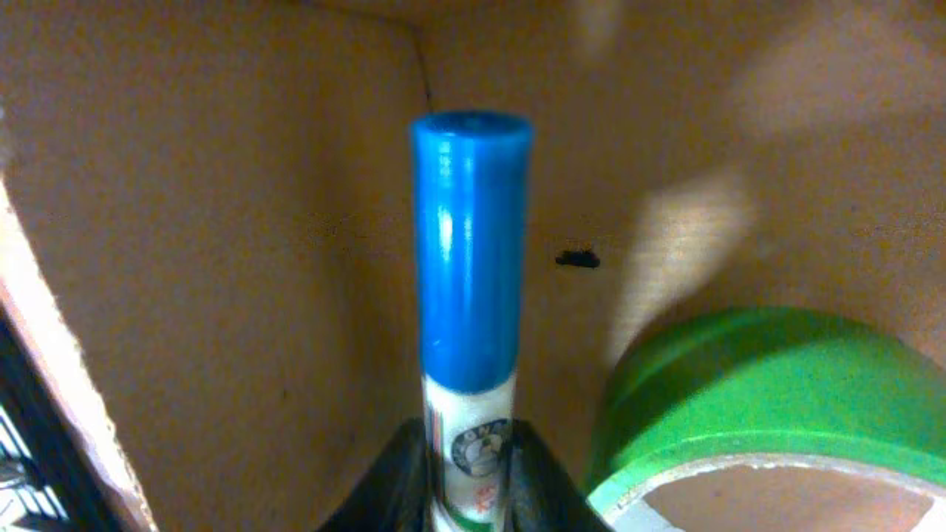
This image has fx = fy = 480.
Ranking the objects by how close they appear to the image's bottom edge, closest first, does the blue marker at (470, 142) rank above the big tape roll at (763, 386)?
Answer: No
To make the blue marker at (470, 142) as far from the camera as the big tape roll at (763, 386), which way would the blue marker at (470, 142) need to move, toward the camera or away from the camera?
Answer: Away from the camera
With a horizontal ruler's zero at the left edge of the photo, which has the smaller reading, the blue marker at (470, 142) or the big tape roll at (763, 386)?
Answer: The blue marker
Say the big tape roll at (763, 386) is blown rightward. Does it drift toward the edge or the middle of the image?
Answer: The edge
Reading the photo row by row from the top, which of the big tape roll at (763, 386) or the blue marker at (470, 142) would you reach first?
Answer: The blue marker
